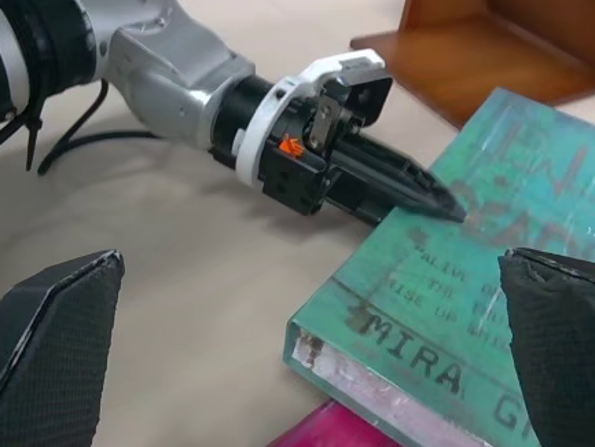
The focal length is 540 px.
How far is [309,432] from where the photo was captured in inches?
8.61

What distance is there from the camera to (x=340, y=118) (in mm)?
274

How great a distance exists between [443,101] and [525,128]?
4.73 inches

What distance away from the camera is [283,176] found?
0.931 ft

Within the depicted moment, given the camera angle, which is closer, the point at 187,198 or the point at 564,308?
the point at 564,308

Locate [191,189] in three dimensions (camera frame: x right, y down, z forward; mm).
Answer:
(-66, -22, 336)

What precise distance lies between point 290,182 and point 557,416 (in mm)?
211

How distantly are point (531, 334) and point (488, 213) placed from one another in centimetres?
18.9

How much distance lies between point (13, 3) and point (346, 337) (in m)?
0.22

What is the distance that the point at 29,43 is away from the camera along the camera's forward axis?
0.25 meters

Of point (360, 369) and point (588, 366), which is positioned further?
point (360, 369)

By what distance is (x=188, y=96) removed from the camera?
0.28 m

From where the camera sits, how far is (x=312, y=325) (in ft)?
0.71

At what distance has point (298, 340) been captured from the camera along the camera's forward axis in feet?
0.73

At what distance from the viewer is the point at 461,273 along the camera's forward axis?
0.24 meters

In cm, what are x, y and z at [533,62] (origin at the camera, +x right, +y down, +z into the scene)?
(21.6, -14.8, 50.9)

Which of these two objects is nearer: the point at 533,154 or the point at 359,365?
the point at 359,365

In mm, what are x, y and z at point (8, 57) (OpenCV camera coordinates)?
(-135, -78, 243)

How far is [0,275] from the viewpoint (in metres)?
0.28

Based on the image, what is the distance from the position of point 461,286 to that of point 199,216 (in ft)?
0.51

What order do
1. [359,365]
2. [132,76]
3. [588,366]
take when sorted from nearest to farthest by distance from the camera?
1. [588,366]
2. [359,365]
3. [132,76]

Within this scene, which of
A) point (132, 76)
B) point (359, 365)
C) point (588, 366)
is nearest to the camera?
point (588, 366)

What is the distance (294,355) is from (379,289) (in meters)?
0.04
